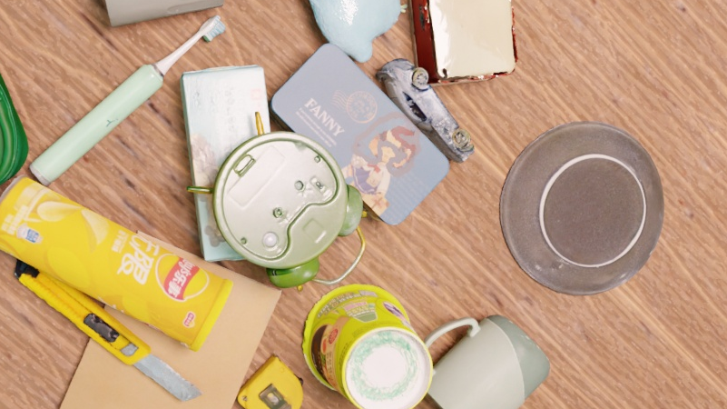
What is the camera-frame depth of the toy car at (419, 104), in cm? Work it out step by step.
Edges: (387, 62), (471, 154)
True size across the line of sight ~ 11.9 cm
Size in pixels = sqrt((471 - 387)**2 + (154 - 62)**2) = 125 px
Focal length ~ 830 px
Depth = focal length * true size / size in pixels = 830 * 11.9 / 125 = 79.0 cm
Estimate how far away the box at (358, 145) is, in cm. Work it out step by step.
Edges: (297, 71), (426, 196)
True size across the line of sight ~ 16.9 cm
Size in pixels = sqrt((426 - 297)**2 + (196 - 71)**2) = 180 px
Depth = focal length * true size / size in pixels = 830 * 16.9 / 180 = 77.9 cm
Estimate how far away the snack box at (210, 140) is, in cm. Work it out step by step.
Edges: (218, 67), (241, 260)
True size across the line of sight ~ 17.9 cm
Size in pixels = sqrt((241 - 218)**2 + (260 - 67)**2) = 194 px
Depth = focal length * true size / size in pixels = 830 * 17.9 / 194 = 76.6 cm
